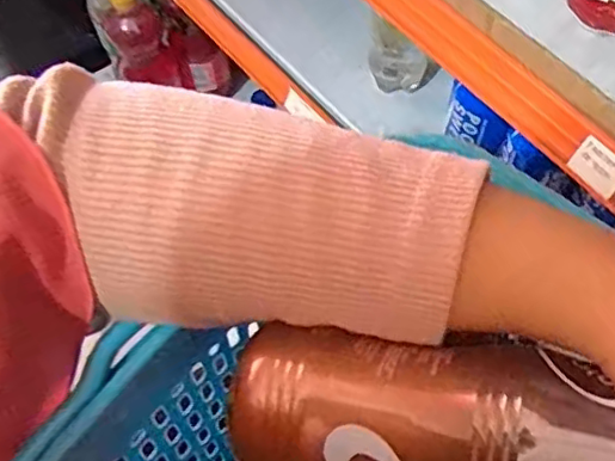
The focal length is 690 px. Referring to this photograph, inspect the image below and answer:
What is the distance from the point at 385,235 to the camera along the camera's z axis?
0.225m

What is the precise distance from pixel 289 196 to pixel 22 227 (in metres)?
0.087

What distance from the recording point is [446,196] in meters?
0.224

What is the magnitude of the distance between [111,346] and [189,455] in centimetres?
12.1

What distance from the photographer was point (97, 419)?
0.918 feet

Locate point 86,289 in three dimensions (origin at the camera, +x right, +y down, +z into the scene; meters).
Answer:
(-0.077, 0.020, 0.266)

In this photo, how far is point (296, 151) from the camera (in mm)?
242

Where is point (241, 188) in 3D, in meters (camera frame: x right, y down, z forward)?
(-0.021, -0.015, 0.238)

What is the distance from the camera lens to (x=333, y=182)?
0.233 metres

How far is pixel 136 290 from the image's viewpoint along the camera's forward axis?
263 millimetres

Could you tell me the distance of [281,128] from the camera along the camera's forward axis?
0.819 feet

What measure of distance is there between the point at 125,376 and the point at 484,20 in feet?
0.893

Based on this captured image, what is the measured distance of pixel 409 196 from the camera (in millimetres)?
226

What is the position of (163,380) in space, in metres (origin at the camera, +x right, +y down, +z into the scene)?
(-0.058, 0.060, 0.308)

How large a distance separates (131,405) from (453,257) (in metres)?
0.153

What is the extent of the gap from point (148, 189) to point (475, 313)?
118 mm

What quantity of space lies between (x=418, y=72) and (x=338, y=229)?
1.571 ft

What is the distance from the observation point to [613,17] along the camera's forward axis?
1.230 feet
